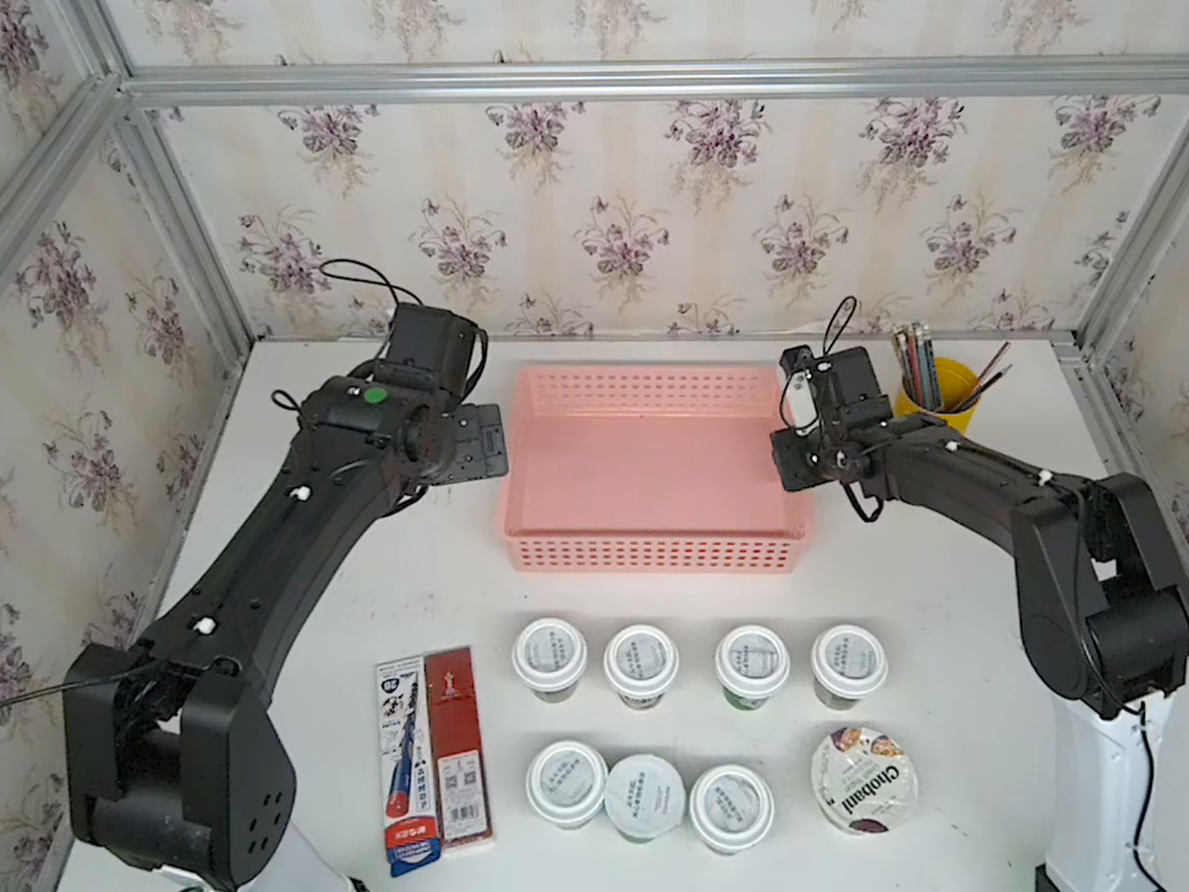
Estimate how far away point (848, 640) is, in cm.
87.5
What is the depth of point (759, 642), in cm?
87.3
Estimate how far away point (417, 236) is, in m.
1.143
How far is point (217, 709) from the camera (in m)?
0.425
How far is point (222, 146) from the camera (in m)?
1.038
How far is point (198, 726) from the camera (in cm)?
42.5
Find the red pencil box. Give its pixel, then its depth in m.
(459, 750), 0.860 m
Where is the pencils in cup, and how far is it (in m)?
(907, 340), 0.994 m
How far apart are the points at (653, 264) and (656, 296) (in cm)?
4.9
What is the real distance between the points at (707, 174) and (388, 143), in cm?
38.2
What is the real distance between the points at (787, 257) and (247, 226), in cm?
69.2
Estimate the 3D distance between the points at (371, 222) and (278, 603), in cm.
67.2
